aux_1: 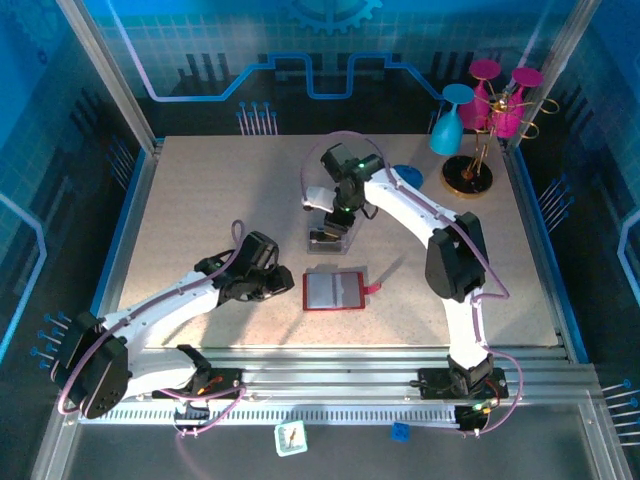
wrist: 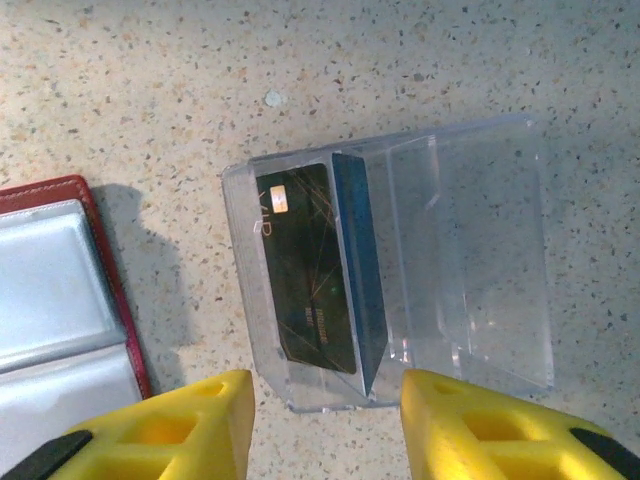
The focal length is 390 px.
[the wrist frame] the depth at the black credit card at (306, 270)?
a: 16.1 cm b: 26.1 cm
a: 16.1 cm

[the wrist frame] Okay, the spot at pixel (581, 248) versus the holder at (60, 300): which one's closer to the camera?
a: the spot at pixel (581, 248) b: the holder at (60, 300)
b: the holder at (60, 300)

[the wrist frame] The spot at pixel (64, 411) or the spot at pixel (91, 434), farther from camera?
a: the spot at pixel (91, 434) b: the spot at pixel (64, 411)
b: the spot at pixel (64, 411)

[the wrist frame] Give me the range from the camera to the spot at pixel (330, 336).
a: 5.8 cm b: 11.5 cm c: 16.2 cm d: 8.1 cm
c: 16.2 cm

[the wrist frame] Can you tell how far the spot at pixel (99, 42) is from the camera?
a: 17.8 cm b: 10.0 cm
a: 17.8 cm

